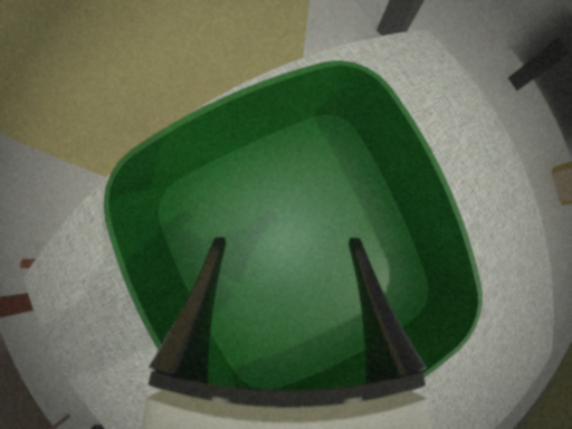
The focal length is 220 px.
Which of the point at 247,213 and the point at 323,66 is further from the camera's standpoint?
the point at 247,213

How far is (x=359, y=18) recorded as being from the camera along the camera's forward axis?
1.29 m

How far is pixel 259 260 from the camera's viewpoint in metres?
0.18

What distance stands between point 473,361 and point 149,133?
0.90m

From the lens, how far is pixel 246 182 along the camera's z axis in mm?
184

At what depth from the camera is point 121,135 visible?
0.49 m

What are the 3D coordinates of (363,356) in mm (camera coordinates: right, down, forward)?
(68, 125, 159)

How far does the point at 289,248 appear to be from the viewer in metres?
0.18

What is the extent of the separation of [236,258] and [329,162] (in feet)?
0.37

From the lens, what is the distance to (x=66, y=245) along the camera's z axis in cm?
17.7

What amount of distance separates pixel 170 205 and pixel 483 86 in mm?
2565

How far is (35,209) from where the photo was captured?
1.08 m

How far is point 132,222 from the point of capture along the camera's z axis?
0.14m

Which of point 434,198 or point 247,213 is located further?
point 247,213

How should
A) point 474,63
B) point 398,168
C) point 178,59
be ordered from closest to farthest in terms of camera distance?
1. point 398,168
2. point 178,59
3. point 474,63

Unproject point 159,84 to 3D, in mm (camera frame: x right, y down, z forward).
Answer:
(-325, -333, 436)

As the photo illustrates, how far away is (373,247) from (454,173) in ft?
0.43
